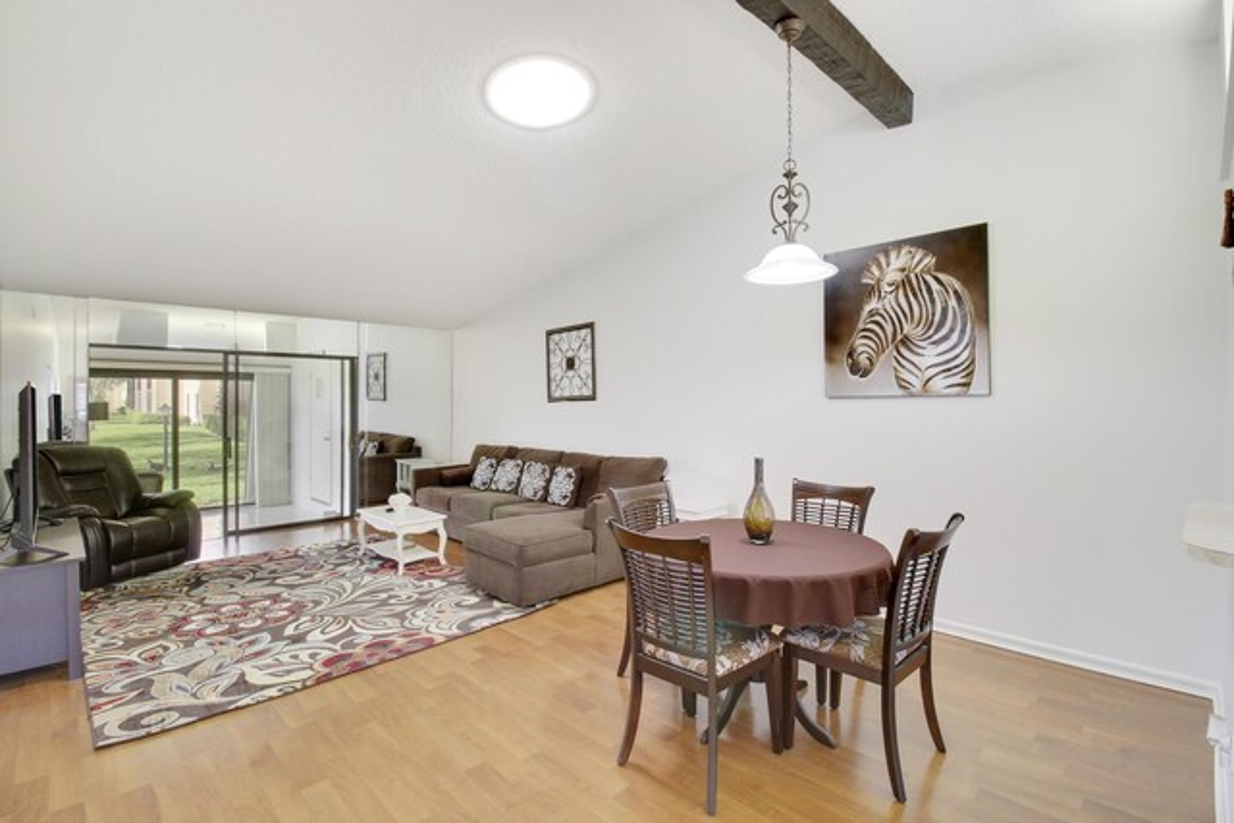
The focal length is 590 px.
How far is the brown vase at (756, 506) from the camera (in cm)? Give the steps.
Endpoints: (762, 457), (753, 544)
True size: about 36.7 cm
Apparent size = sqrt((762 - 753)^2 + (544 - 457)^2) = 87 px
Depth = focal length * true size / apparent size = 590 * 36.7 / 87 = 248.9 cm
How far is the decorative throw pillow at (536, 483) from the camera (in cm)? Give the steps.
Endpoints: (539, 461), (529, 500)
True size: about 36.7 cm
Apparent size = sqrt((539 - 529)^2 + (500 - 461)^2) = 40 px
Depth = focal length * true size / apparent size = 590 * 36.7 / 40 = 541.3 cm
